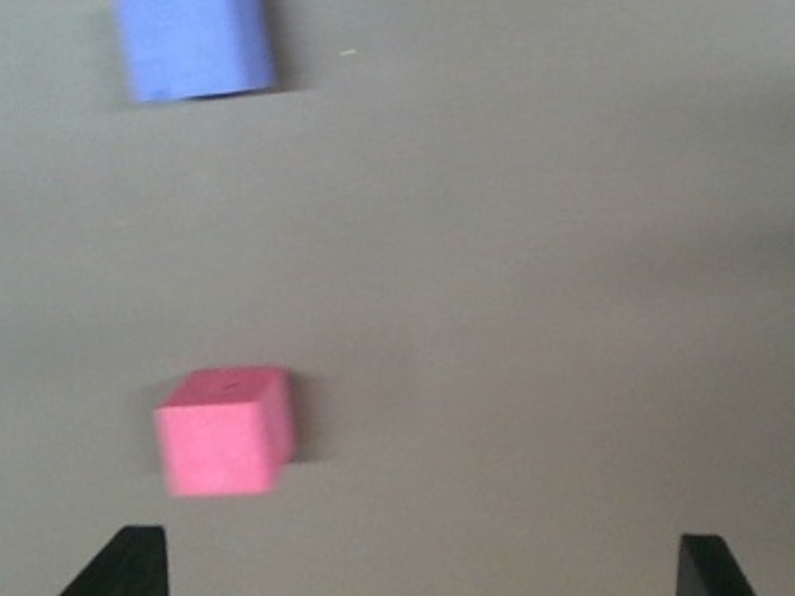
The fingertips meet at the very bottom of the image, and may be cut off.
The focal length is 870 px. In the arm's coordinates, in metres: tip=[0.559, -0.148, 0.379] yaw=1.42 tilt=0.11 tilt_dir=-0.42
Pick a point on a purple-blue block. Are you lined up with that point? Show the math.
Purple-blue block: pixel (195, 39)
Where the gripper would land: (479, 235)
Offset right in the picture ≈ -0.148 m
Offset up in the picture ≈ 0.120 m
Picture right, in the arm's axes = (cos(yaw), sin(yaw)) = (cos(1.42), sin(1.42)) = (0.150, 0.989)
Picture up, in the arm's axes = (-sin(yaw), cos(yaw)) = (-0.989, 0.150)
Move = offset right × picture right + offset up × picture up = -0.148 × (0.150, 0.989) + 0.120 × (-0.989, 0.150) = (-0.141, -0.128) m
Target = tip + move = (0.559, -0.148) + (-0.141, -0.128) = (0.418, -0.276) m
Distance to move = √((-0.141)² + (-0.128)²) = 0.190 m
Lined up (within 0.02 m)? 0.190 ≥ 0.02, so no
